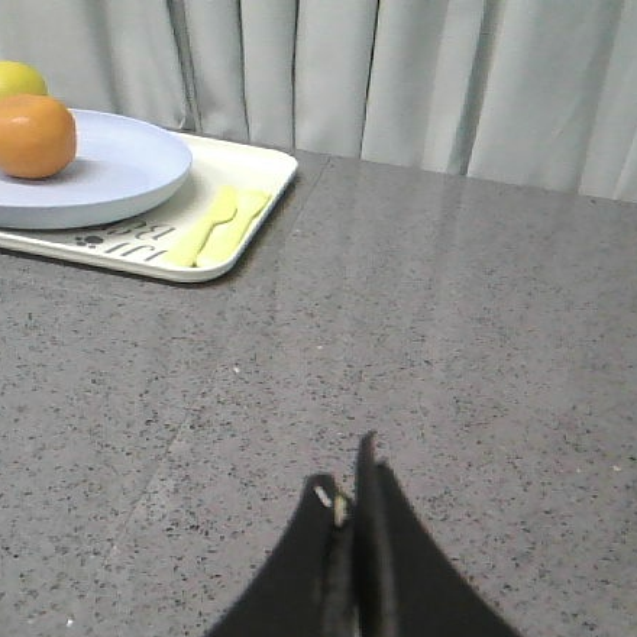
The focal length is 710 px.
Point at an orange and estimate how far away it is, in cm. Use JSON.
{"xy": [26, 131], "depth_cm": 54.5}
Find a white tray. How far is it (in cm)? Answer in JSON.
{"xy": [132, 245], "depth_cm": 51.9}
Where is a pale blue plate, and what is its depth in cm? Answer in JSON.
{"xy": [129, 165], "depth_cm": 64.0}
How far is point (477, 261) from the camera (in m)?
0.57
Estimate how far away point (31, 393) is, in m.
0.37
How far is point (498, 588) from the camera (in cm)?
30.3
